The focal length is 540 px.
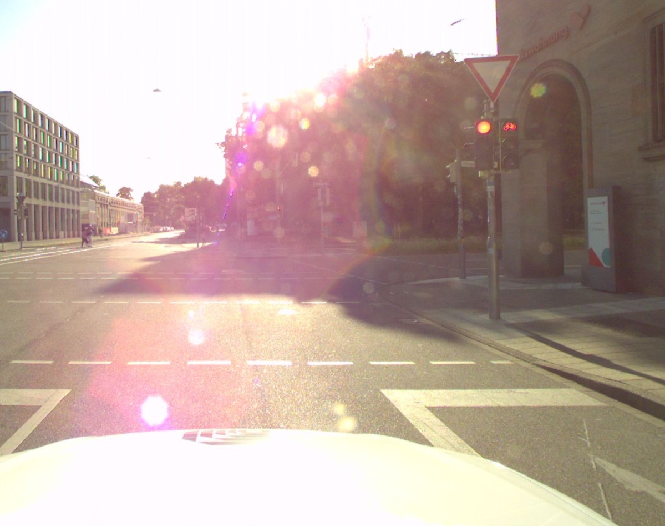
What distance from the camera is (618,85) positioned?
11.3m

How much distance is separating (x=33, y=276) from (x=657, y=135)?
1610cm

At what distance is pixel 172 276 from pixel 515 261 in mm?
9557

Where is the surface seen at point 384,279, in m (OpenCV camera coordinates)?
(1.31, 0.44, 16.26)

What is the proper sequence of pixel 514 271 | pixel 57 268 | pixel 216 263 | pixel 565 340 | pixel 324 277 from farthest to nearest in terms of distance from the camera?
pixel 216 263 > pixel 57 268 > pixel 324 277 > pixel 514 271 > pixel 565 340

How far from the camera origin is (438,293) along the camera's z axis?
1251cm

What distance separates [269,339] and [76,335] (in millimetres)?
2831

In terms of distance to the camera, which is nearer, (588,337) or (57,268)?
(588,337)

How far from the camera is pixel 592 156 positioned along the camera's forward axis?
39.6 ft

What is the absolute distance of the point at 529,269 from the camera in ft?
48.9

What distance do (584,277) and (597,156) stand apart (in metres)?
2.42

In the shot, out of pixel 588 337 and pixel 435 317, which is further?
pixel 435 317

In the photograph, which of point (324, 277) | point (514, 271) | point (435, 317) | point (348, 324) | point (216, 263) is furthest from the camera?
point (216, 263)

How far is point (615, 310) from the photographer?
950cm

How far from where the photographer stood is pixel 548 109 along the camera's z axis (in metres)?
14.6

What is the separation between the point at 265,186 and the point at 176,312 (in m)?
38.4

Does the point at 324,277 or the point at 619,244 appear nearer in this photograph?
the point at 619,244

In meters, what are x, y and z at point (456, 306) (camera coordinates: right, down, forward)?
(2.15, 0.77, 10.79)

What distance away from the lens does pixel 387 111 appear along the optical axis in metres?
43.8

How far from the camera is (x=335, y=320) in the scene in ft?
30.8

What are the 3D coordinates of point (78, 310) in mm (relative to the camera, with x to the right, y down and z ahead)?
(-4827, 918, 9530)

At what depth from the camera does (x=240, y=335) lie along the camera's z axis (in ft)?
25.5

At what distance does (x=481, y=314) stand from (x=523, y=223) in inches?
228
